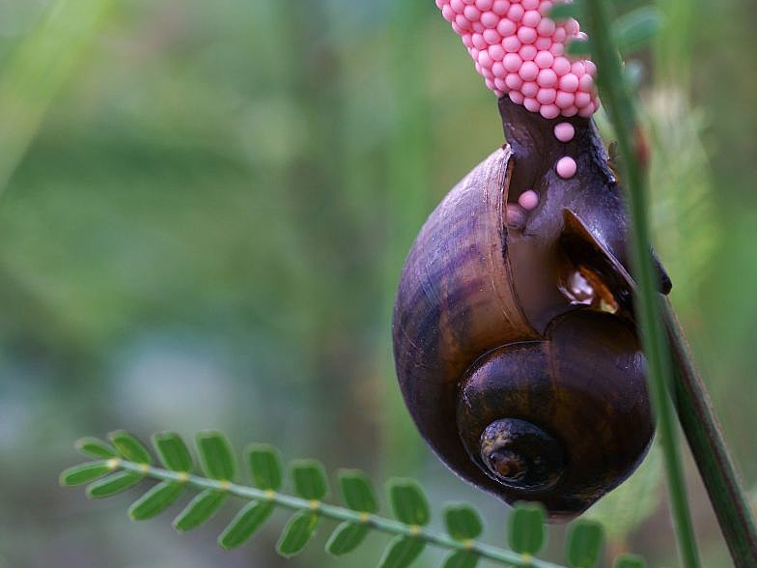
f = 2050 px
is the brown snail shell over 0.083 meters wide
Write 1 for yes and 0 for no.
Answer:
0
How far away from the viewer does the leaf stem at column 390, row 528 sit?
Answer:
0.271 meters
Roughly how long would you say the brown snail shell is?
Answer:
0.052 meters
